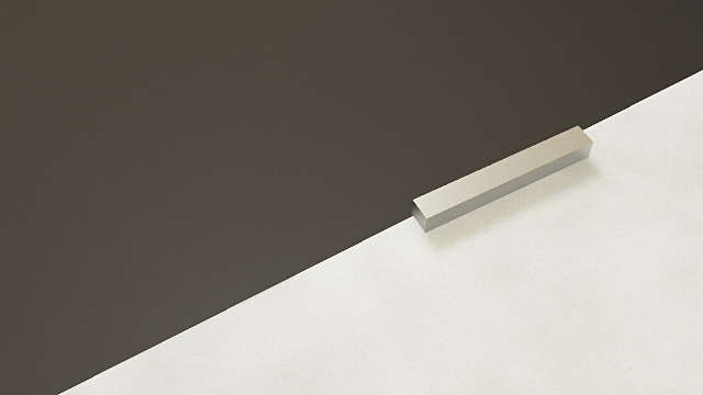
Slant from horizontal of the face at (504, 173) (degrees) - 0 deg
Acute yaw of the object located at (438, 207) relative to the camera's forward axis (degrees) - 63 deg
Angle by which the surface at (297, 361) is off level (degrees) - 0 deg
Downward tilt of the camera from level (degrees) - 53 deg
